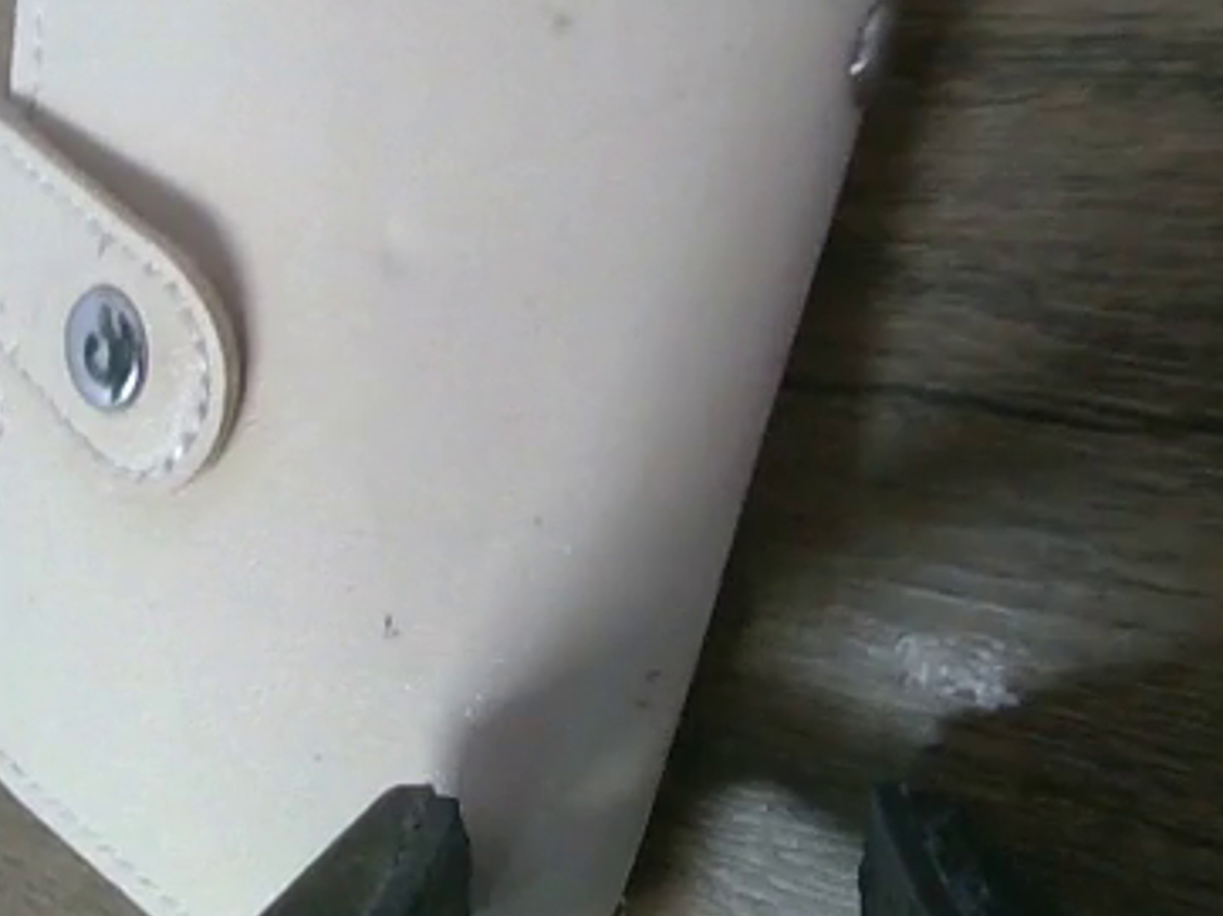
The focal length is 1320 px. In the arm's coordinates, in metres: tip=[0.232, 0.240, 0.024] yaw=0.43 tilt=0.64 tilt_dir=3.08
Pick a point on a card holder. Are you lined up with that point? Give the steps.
Card holder: at (417, 140)
Spot straight below the gripper: (746, 807)
Error right in the picture ≈ -0.016 m
Error up in the picture ≈ 0.051 m
Picture right, in the arm's axes = (cos(yaw), sin(yaw)) = (cos(0.43), sin(0.43)) = (0.909, 0.417)
Picture up, in the arm's axes = (-sin(yaw), cos(yaw)) = (-0.417, 0.909)
Move = error right * picture right + error up * picture up = -0.016 * (0.909, 0.417) + 0.051 * (-0.417, 0.909) = (-0.036, 0.040) m
Goal = tip + move = (0.232, 0.240) + (-0.036, 0.040) = (0.196, 0.280) m
Distance to move = sqrt((-0.036)^2 + 0.040^2) = 0.054 m
Lined up (within 0.02 m)? 0.054 >= 0.02, so no
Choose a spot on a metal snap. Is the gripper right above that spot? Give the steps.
Metal snap: at (106, 343)
Spot straight below the gripper: (746, 807)
Error right in the picture ≈ -0.046 m
Error up in the picture ≈ 0.036 m
Picture right, in the arm's axes = (cos(yaw), sin(yaw)) = (cos(0.43), sin(0.43)) = (0.909, 0.417)
Picture up, in the arm's axes = (-sin(yaw), cos(yaw)) = (-0.417, 0.909)
Move = error right * picture right + error up * picture up = -0.046 * (0.909, 0.417) + 0.036 * (-0.417, 0.909) = (-0.057, 0.014) m
Goal = tip + move = (0.232, 0.240) + (-0.057, 0.014) = (0.175, 0.254) m
Distance to move = sqrt((-0.057)^2 + 0.014^2) = 0.059 m
Lined up (within 0.02 m)? 0.059 >= 0.02, so no
